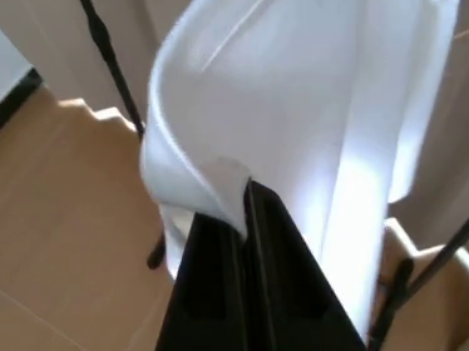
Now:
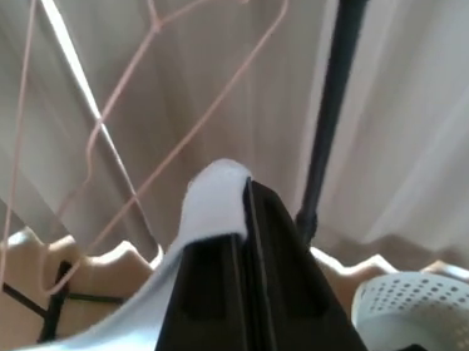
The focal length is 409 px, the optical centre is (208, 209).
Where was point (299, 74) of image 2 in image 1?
out of view
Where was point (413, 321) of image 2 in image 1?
out of view
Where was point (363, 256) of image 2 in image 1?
out of view
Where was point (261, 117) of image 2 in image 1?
out of view
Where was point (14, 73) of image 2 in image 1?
out of view
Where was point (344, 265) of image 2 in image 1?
out of view
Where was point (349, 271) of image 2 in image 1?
out of view
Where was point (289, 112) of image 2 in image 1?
out of view
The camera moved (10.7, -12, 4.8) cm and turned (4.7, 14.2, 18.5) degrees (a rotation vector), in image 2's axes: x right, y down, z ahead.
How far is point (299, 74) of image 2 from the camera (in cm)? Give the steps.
In image 1: out of view, so can't triangulate
Depth ≈ 65.7 cm
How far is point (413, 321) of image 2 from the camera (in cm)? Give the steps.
In image 1: out of view, so can't triangulate
Depth ≈ 124.7 cm
